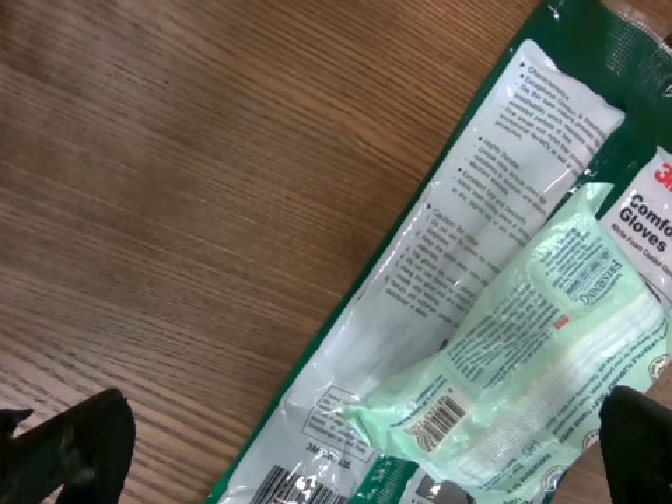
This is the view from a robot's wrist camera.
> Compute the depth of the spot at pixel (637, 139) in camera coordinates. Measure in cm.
17.7 cm
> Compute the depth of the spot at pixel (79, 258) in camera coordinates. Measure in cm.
18.6 cm
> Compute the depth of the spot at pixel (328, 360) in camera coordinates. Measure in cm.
17.6 cm
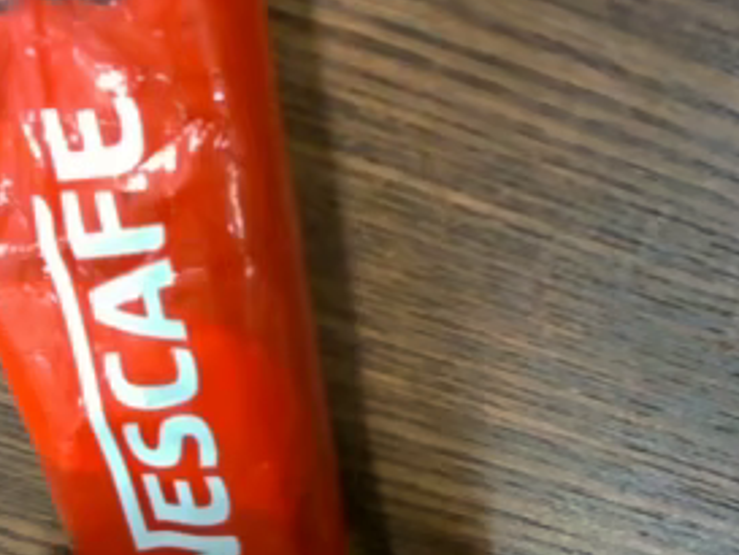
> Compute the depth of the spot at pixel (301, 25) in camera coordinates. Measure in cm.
6.9 cm
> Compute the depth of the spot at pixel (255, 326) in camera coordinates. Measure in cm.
6.9 cm
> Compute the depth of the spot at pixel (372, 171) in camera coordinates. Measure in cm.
7.5 cm
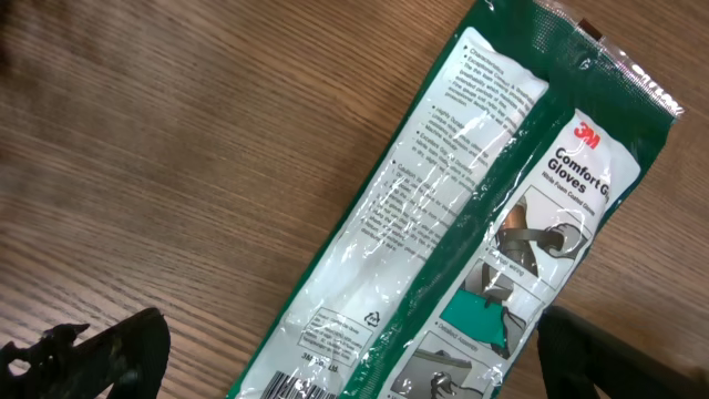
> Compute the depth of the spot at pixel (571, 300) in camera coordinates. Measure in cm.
21.6 cm
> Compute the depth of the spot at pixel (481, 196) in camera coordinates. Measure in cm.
18.9 cm
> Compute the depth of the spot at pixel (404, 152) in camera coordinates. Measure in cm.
18.1 cm
